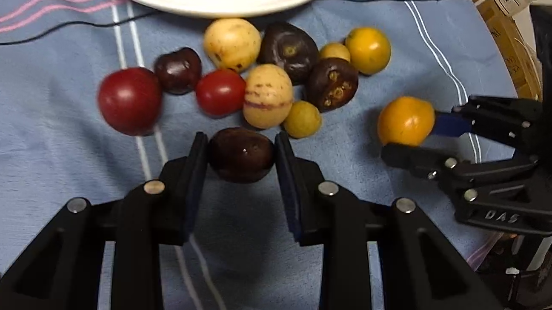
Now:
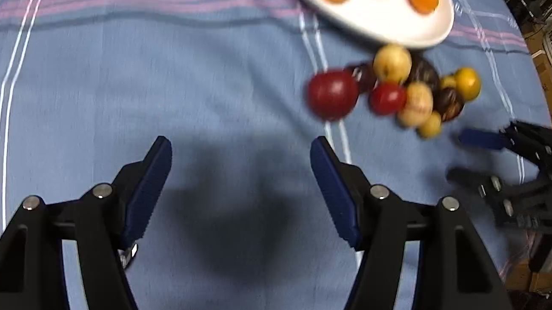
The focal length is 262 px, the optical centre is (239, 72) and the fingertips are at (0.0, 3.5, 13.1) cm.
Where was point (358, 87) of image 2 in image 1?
[170, 86]
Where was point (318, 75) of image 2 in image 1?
[106, 79]
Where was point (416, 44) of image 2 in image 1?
[270, 8]
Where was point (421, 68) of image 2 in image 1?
[281, 41]
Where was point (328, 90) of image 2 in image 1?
[114, 96]
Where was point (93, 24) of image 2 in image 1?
out of view
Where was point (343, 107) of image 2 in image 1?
[142, 115]
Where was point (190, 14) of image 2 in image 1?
[9, 33]
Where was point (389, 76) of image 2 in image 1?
[223, 60]
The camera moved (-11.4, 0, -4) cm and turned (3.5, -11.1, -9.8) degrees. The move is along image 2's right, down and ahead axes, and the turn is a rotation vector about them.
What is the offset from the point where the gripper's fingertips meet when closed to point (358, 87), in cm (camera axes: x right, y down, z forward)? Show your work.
Match in image 1: (170, 86)
Lens distortion: too large to triangulate
Depth ≈ 20.6 cm
Right of the camera ≈ 10.1 cm
Down from the camera ≈ 1.3 cm
Offset = (right, down, depth) − fingertips = (10.1, 1.3, 20.6) − (0.0, 3.5, 13.1) = (10.1, -2.2, 7.5) cm
Is that point where the fingertips would close? no
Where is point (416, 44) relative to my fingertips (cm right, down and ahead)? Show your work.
Match in image 1: (270, 8)
Lens distortion: too large to triangulate
Depth ≈ 20.5 cm
Right of the camera ≈ 16.6 cm
Down from the camera ≈ -2.6 cm
Offset = (right, down, depth) − fingertips = (16.6, -2.6, 20.5) − (0.0, 3.5, 13.1) = (16.6, -6.1, 7.4) cm
Is that point where the fingertips would close? no
